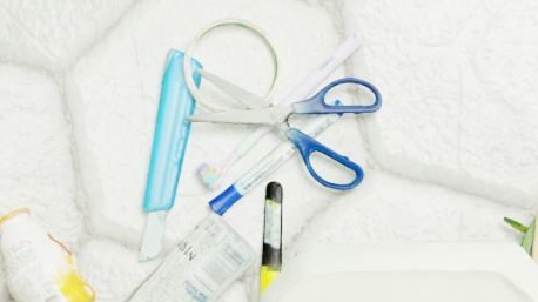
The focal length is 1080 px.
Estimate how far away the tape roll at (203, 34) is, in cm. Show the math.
Opposite edges: (184, 65), (279, 65)
True size ~ 8.3 cm
Size in the image = 279 - 184 = 95 px
Depth = focal length * true size / size in the image = 1080 * 8.3 / 95 = 94.4 cm
